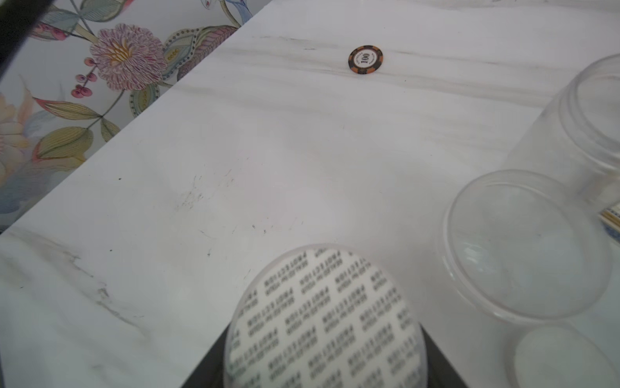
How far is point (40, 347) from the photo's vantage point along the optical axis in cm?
26.5

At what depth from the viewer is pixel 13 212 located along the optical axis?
40.0 cm

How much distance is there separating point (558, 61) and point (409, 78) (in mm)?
138

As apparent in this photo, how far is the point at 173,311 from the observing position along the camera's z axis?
0.803 feet

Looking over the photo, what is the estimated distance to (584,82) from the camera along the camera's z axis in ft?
0.359

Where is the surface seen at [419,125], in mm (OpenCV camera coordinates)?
(108, -63, 250)

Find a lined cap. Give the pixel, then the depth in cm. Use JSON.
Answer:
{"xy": [323, 339], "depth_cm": 7.2}

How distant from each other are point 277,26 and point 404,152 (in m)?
0.253

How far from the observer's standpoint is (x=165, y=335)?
0.780ft

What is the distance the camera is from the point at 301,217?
0.246 m

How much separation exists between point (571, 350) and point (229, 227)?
27.3 cm

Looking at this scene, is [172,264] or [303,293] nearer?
[303,293]

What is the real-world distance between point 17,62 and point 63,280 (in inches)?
9.53

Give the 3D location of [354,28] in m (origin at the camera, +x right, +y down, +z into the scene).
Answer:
(0.058, -0.195, 0.323)

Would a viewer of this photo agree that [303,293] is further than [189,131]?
No

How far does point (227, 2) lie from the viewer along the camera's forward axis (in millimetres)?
419

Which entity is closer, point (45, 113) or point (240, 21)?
point (45, 113)

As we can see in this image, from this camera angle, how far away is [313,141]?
0.900ft
